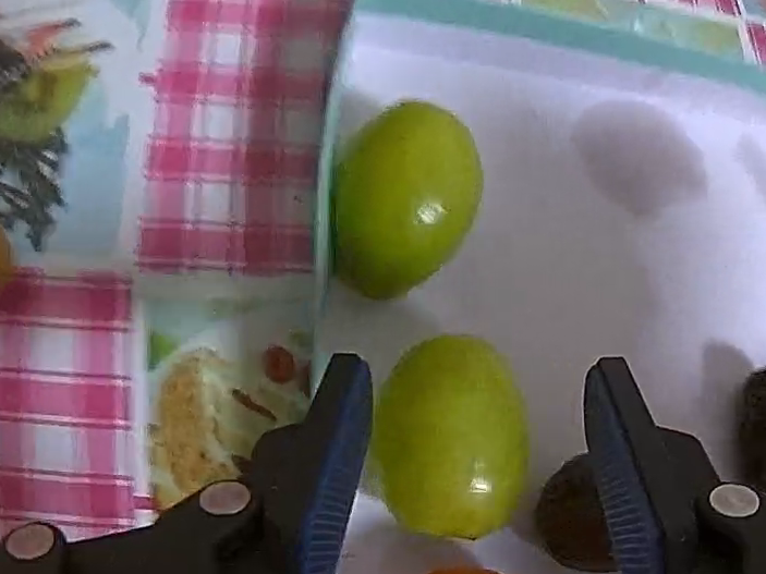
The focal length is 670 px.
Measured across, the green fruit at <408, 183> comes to 4 centimeters.
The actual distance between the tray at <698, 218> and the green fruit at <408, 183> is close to 12 centimeters.
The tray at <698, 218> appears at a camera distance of 24 centimeters.
